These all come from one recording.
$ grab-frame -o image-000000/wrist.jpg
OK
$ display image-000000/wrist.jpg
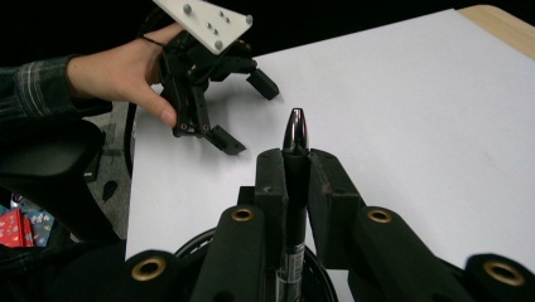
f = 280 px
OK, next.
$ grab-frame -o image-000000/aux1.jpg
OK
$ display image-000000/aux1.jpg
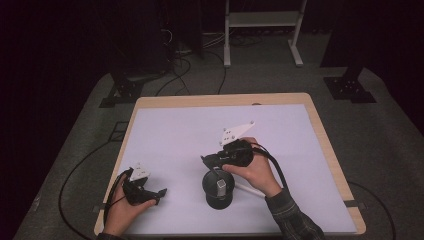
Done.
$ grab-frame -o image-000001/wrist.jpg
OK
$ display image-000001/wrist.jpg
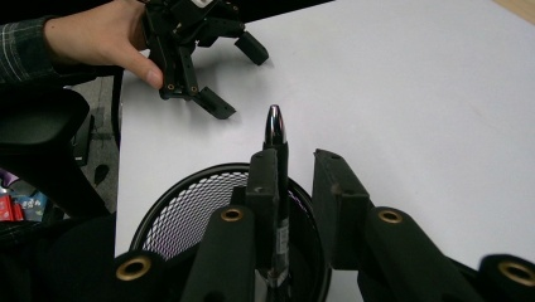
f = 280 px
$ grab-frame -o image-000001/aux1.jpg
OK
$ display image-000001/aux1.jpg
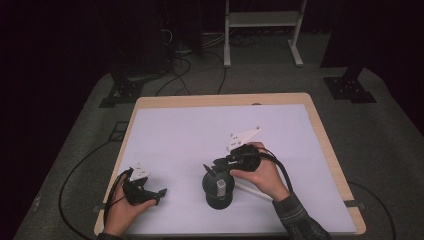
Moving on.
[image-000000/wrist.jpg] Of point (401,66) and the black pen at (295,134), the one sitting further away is point (401,66).
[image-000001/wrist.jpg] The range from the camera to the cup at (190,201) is 146 mm.
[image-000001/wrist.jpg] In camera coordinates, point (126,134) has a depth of 301 mm.
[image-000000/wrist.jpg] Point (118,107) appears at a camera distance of 1436 mm.
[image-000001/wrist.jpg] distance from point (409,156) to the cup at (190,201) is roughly 198 mm
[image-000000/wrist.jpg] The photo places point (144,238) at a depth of 254 mm.
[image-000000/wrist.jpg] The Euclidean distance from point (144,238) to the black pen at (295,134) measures 215 mm.
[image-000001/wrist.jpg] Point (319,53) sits 343 mm from the camera.
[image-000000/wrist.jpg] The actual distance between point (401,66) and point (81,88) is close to 382 mm.
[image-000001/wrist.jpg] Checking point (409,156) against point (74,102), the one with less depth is point (409,156).
